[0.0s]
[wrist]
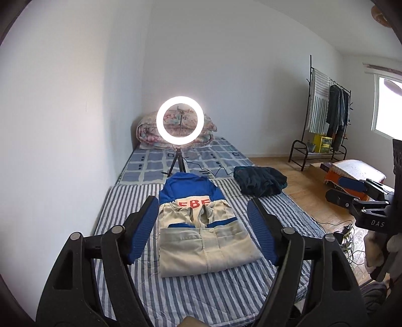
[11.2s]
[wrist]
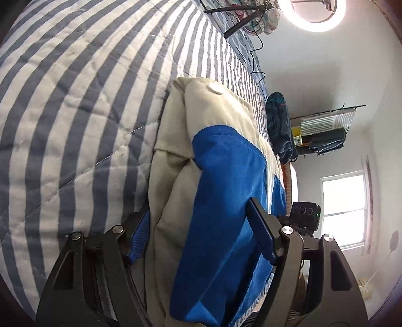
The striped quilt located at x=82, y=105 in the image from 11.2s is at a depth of 2.6 inches.
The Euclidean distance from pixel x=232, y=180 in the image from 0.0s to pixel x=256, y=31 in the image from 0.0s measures 78.9 inches.
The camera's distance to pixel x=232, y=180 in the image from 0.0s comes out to 36.4 inches.
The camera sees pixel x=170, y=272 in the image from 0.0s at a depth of 13.4 inches.
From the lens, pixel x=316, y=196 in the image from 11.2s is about 104.3 inches away.
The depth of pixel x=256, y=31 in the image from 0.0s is 57.6 inches.
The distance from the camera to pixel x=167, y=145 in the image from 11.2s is 4.4 inches.
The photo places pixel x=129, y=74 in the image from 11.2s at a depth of 3.6 inches.
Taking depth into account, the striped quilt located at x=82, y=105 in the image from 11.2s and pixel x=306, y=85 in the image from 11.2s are 89.9 inches apart.
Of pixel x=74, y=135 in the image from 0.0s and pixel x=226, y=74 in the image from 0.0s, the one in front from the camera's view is pixel x=74, y=135 in the image from 0.0s.
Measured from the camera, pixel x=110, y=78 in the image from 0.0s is 25.2 inches away.
